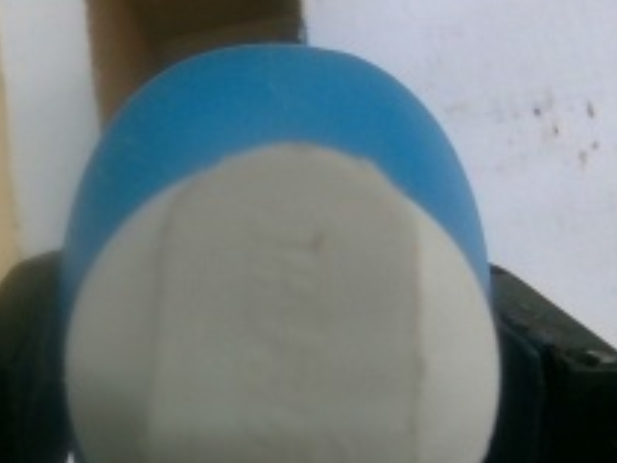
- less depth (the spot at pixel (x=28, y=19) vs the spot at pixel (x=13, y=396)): the spot at pixel (x=13, y=396)
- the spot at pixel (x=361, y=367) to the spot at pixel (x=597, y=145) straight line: 426 millimetres
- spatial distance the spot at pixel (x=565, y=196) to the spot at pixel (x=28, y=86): 377 millimetres
